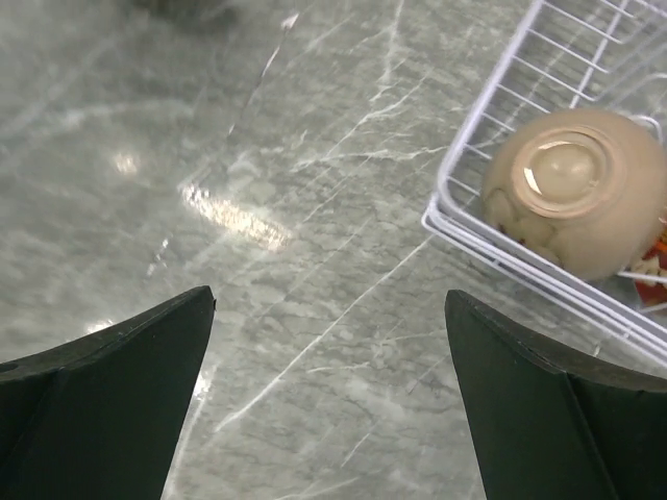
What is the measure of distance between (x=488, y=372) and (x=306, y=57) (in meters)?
0.31

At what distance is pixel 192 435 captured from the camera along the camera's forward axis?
28.9 cm

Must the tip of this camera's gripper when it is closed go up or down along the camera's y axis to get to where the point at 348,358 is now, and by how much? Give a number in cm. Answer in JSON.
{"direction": "down", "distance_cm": 6.4}

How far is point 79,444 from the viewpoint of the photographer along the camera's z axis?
3.06 inches

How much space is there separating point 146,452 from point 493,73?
363 mm

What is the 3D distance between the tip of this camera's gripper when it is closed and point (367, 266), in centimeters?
16.9

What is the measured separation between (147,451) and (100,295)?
0.768 ft

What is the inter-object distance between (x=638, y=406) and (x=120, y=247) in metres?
0.33

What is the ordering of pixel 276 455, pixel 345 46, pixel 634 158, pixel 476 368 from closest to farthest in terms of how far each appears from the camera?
pixel 476 368
pixel 634 158
pixel 276 455
pixel 345 46

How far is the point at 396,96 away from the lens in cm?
34.0

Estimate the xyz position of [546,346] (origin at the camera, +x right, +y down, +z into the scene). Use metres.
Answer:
(0.047, 0.022, 0.093)

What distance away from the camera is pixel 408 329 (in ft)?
1.02

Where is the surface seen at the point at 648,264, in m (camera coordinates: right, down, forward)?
(0.192, 0.010, 0.253)

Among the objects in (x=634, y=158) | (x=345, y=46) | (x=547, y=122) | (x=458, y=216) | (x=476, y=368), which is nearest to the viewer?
(x=476, y=368)

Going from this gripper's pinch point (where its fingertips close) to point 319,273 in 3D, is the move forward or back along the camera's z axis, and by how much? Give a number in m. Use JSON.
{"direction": "forward", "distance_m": 0.164}

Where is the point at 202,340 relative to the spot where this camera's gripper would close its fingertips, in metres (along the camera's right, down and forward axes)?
(-0.043, 0.014, -0.006)

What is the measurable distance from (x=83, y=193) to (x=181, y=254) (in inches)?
3.52

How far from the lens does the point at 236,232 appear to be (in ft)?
1.03

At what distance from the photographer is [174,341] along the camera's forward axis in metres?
0.12

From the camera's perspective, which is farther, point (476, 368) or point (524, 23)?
point (524, 23)

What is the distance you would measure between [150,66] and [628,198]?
0.35 meters

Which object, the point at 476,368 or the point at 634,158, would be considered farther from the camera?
the point at 634,158

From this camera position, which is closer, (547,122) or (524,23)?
(547,122)

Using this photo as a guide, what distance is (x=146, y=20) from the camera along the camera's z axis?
335mm

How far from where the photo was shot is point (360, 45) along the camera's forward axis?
0.34 meters

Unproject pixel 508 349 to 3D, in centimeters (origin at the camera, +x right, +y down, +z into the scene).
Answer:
(3.8, 2.3, 9.4)

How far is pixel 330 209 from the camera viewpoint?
0.32m
